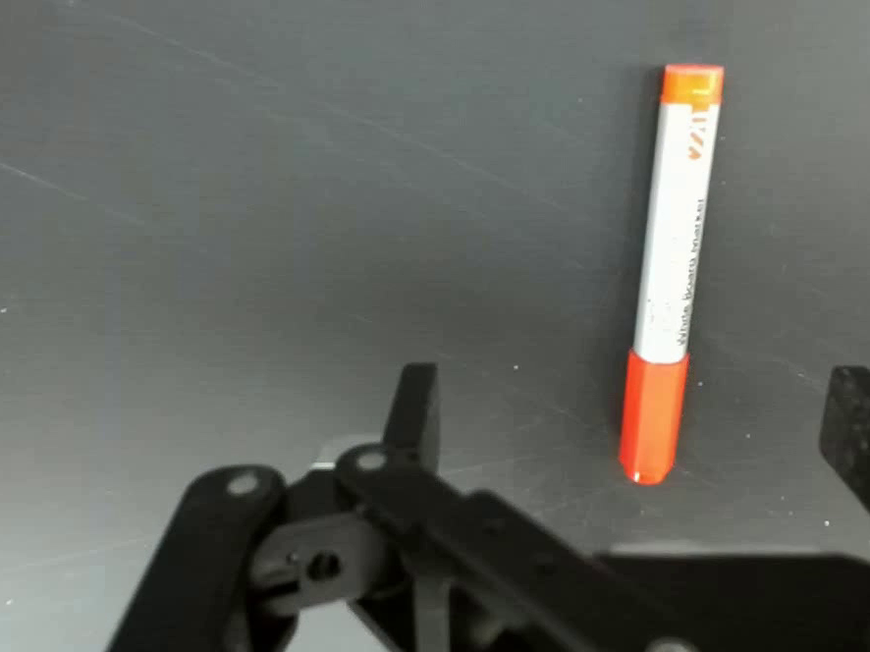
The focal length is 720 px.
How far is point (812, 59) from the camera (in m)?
0.210
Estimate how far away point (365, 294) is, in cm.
24.8
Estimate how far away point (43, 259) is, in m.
0.250
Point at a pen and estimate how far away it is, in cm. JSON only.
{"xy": [670, 271], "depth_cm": 21.9}
